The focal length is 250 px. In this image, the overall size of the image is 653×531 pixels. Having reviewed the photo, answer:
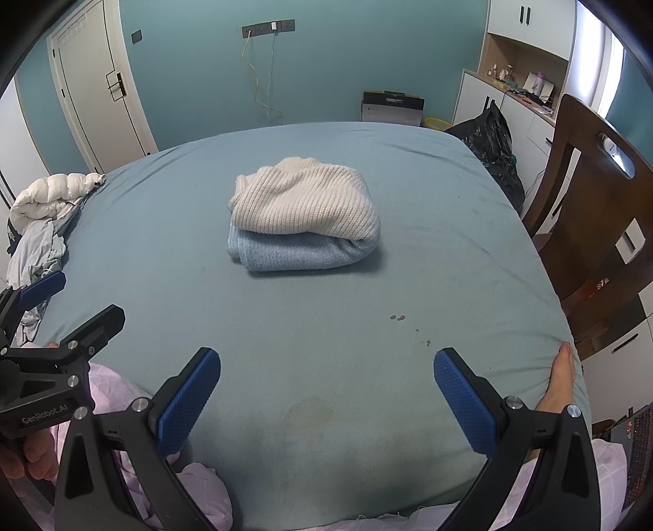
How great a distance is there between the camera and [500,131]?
1.033 meters

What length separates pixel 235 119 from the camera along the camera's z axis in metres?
1.586

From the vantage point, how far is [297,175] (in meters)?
0.431

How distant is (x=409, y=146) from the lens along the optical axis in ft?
2.579

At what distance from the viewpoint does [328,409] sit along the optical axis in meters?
0.344

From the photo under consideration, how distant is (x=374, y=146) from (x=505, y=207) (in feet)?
1.573

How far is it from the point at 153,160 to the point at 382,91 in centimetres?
162.8

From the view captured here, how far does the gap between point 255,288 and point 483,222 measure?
591 millimetres

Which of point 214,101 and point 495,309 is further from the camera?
point 214,101

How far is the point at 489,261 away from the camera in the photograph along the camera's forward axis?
510mm

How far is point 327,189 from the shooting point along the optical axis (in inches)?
16.55

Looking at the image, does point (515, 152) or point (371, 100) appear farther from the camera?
point (371, 100)

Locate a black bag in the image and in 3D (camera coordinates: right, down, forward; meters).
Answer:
(489,147), at (0.876, -0.703, 1.053)

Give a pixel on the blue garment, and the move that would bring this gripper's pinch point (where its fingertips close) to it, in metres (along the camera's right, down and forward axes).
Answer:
[294,253], offset (-0.067, -0.074, 0.317)

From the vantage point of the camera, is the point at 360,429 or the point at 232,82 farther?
the point at 232,82

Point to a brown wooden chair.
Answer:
(591, 213)

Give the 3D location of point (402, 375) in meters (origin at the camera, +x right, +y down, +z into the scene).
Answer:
(0.116, 0.162, 0.375)

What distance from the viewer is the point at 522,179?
1046 millimetres

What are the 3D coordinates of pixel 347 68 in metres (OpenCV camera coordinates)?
(0.120, -1.494, 1.356)

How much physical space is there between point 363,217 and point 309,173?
0.134 meters
